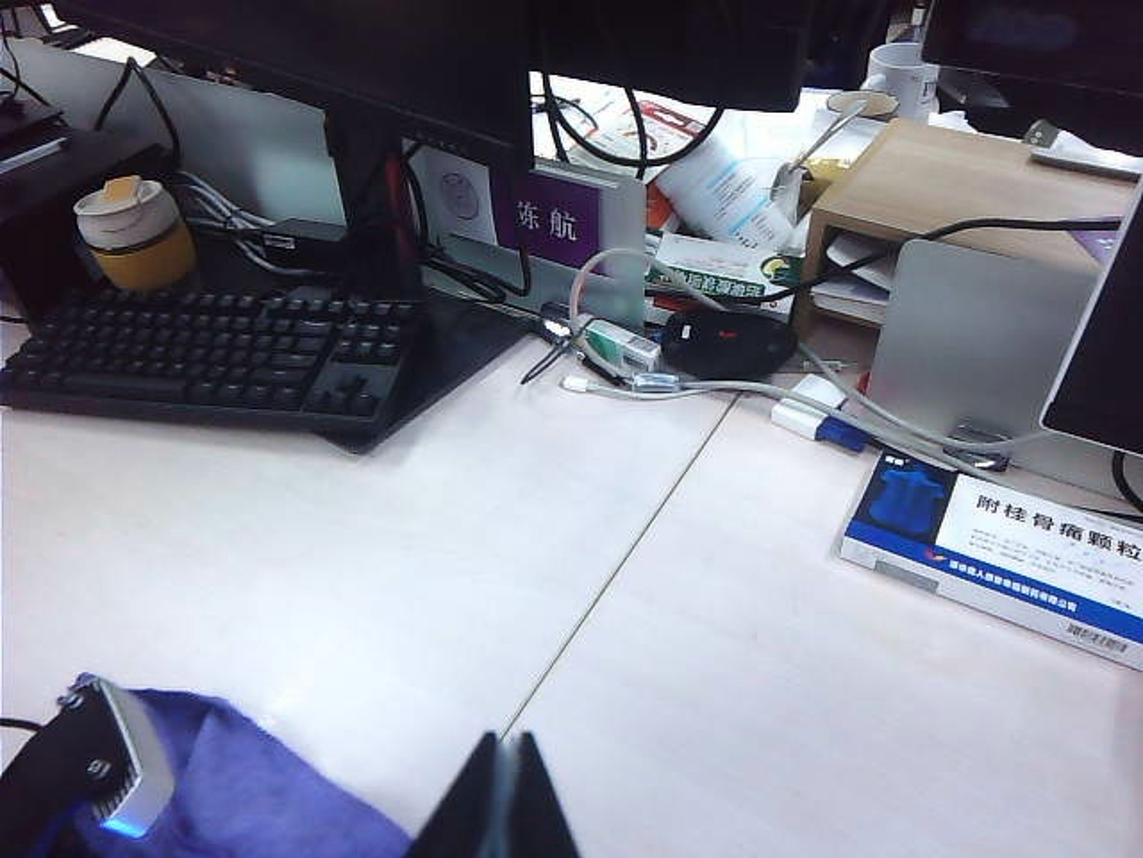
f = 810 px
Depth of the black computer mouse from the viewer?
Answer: 0.676 metres
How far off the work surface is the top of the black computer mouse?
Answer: 0.048 metres
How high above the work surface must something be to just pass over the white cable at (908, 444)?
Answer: 0.019 metres
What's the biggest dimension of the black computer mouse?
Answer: 0.107 metres
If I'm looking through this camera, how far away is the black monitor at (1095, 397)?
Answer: 0.366 metres
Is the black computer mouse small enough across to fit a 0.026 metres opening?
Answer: no
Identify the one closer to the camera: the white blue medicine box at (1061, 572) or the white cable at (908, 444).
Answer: the white blue medicine box
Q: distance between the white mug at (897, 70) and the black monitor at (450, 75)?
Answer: 0.706 metres
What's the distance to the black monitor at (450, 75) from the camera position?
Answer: 0.441 metres
